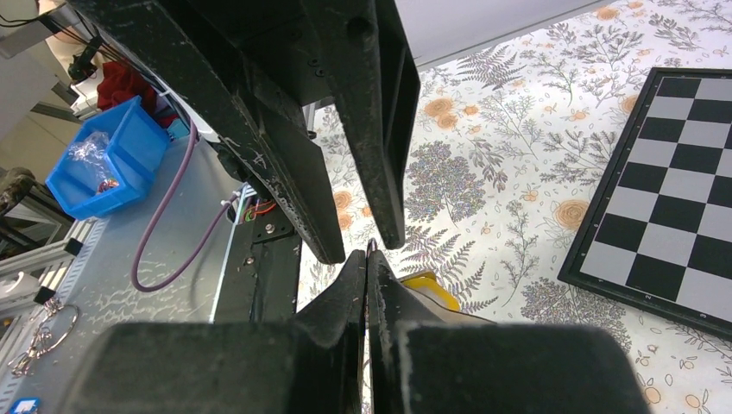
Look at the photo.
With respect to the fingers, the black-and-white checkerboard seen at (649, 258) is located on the right.
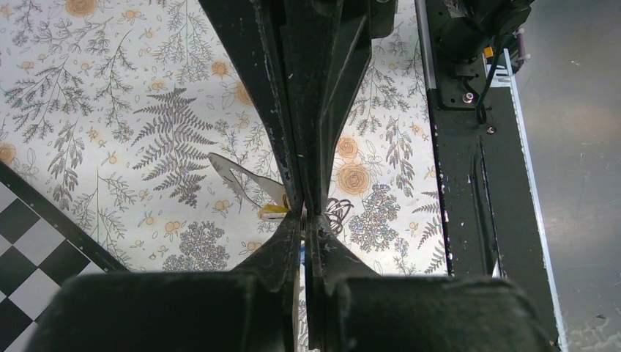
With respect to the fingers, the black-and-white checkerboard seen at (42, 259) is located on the left.
